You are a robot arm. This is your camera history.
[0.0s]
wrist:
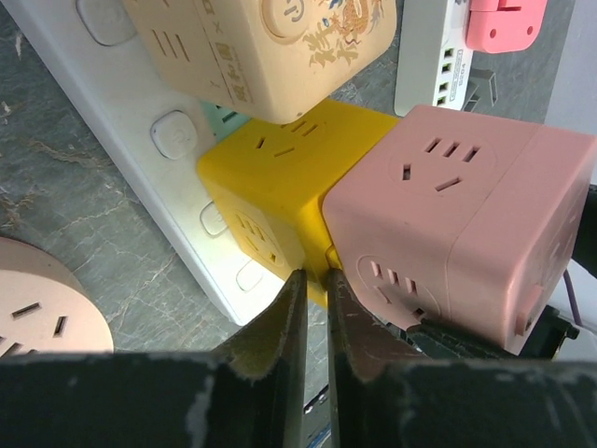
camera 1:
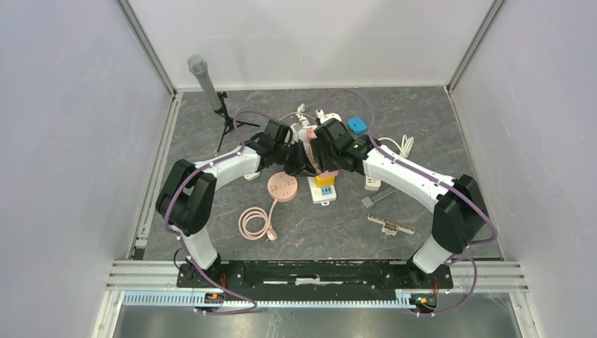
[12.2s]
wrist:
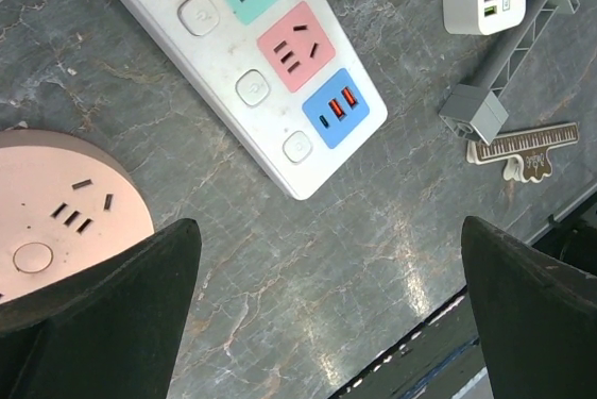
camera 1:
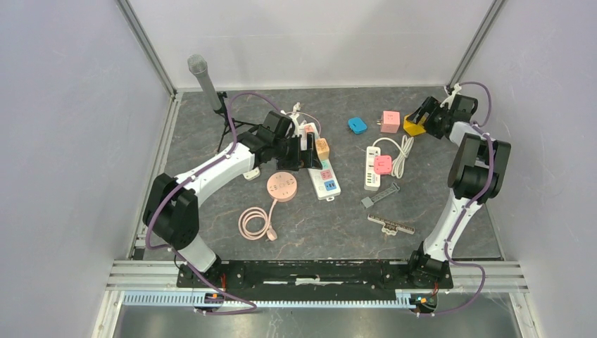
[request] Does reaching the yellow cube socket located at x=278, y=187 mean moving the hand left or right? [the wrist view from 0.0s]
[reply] Left.
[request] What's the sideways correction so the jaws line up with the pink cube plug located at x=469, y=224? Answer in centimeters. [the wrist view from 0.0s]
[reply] Right 4.1 cm.
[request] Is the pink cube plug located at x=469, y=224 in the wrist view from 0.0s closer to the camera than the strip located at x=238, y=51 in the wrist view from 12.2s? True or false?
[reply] True.
